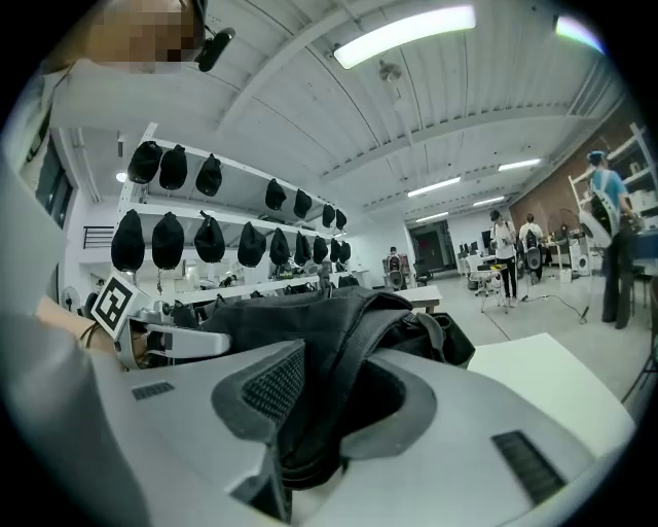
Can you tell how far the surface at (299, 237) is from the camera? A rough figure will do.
approx. 1.2 meters
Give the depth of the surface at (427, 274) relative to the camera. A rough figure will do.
approx. 4.5 meters
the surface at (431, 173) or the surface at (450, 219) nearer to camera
the surface at (431, 173)
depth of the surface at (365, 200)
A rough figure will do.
approx. 4.0 meters
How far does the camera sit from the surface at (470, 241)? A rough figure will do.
approx. 4.0 meters
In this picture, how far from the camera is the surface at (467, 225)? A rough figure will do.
approx. 4.0 meters
